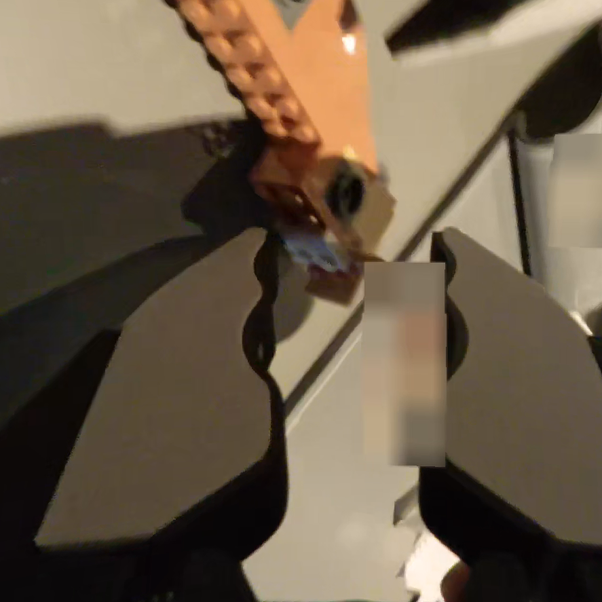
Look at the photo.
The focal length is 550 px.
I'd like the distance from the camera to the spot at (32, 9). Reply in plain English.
By my estimate, the spot at (32, 9) is 0.095 m from the camera.
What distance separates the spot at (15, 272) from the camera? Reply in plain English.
The spot at (15, 272) has a depth from the camera of 0.112 m.
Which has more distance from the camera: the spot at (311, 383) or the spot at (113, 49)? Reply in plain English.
Given the spot at (113, 49) and the spot at (311, 383), the farther one from the lens is the spot at (311, 383).
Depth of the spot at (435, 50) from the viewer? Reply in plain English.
The camera sees the spot at (435, 50) at a depth of 0.104 m.
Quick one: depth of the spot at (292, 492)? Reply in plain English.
From where the picture was taken, the spot at (292, 492) is about 0.218 m away.
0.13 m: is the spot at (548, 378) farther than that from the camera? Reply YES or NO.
NO
